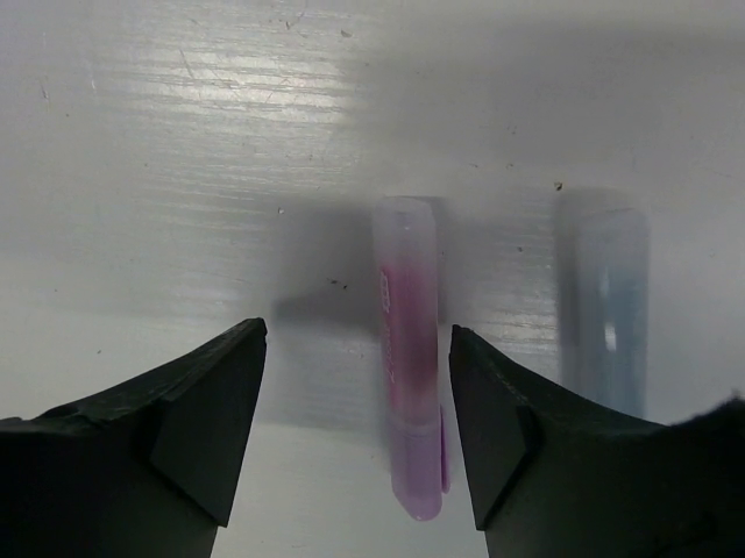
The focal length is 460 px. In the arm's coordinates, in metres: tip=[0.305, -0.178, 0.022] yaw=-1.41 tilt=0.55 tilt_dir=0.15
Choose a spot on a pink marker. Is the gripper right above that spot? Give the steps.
Pink marker: at (402, 220)
Where the gripper would land: (355, 320)
Offset right in the picture ≈ 0.016 m
Offset up in the picture ≈ 0.036 m
Picture right, in the arm's axes = (cos(yaw), sin(yaw)) = (cos(-1.41), sin(-1.41)) = (0.160, -0.987)
Picture up, in the arm's axes = (-sin(yaw), cos(yaw)) = (0.987, 0.160)
Move = offset right · picture right + offset up · picture up = 0.016 · (0.160, -0.987) + 0.036 · (0.987, 0.160) = (0.038, -0.010) m
Goal = tip + move = (0.305, -0.178) + (0.038, -0.010) = (0.343, -0.188) m
Length of the move = √(0.038² + (-0.010)²) = 0.039 m
Lined up (within 0.02 m)? 0.039 ≥ 0.02, so no
